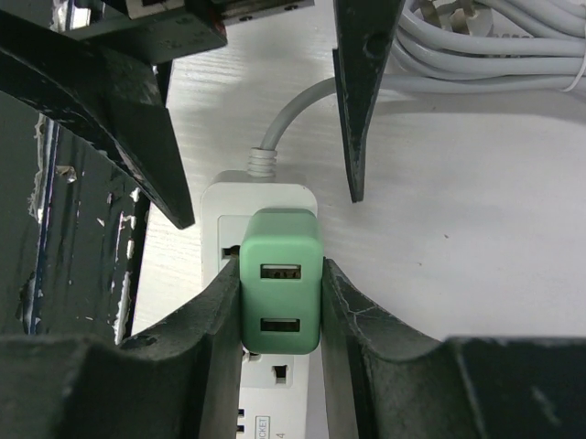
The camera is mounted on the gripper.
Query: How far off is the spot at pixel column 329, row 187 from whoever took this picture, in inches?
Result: 8.8 in
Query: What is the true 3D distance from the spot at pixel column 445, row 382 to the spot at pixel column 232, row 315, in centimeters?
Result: 7.0 cm
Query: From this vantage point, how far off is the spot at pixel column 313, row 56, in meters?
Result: 0.221 m
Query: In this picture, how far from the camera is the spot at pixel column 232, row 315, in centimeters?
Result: 10.0 cm
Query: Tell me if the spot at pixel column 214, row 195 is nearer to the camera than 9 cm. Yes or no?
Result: No
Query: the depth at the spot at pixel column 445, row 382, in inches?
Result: 1.5 in
